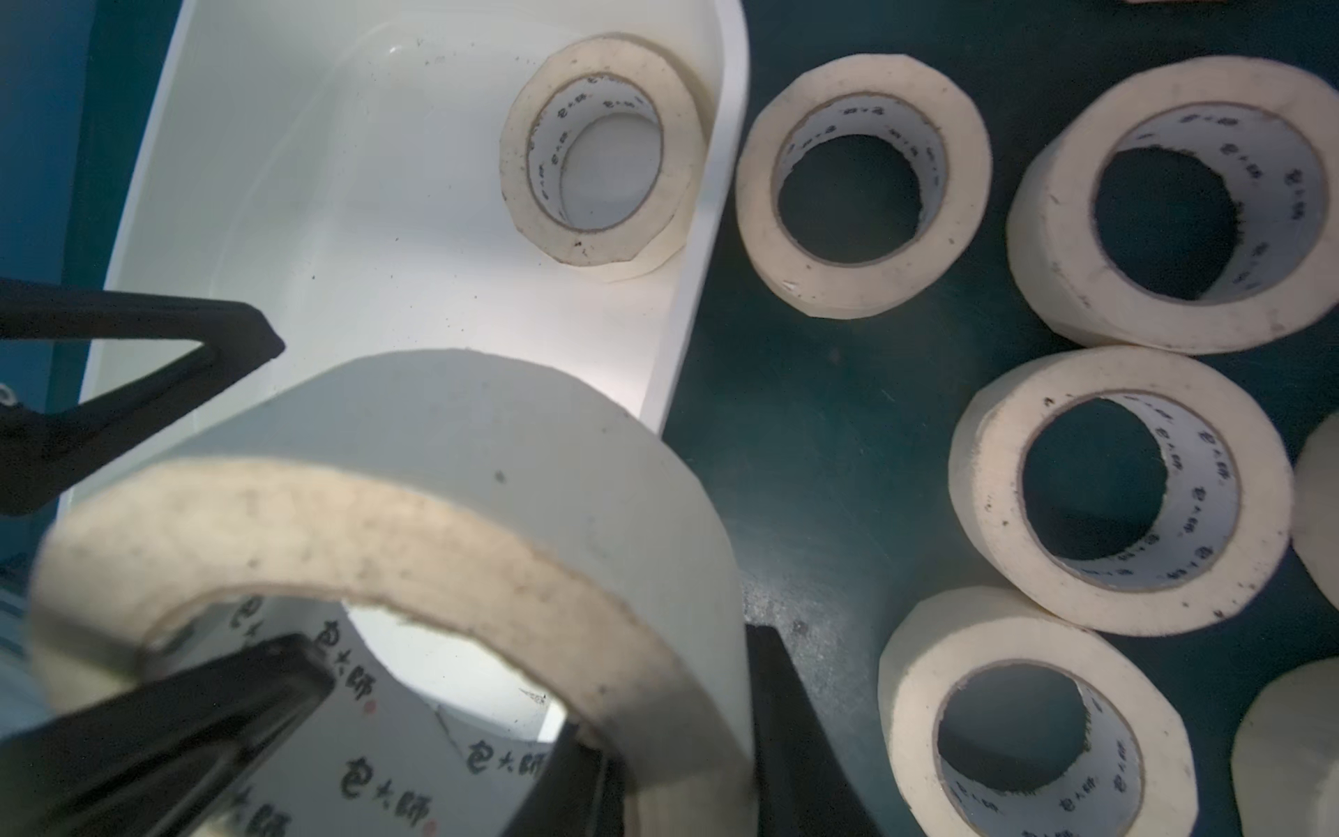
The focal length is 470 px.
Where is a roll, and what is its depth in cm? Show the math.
Pixel: (881, 97)
Edges: (787, 87), (936, 278)
Apparent size = √((936 − 787)² + (278 − 87)²) = 242 px
Actual size ≈ 11.5 cm
Distance from the camera = focal length × actual size ÷ apparent size = 470 × 11.5 ÷ 242 = 22.3 cm
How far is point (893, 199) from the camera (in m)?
0.259
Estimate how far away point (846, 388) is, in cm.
26.2
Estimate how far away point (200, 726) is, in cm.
7.4
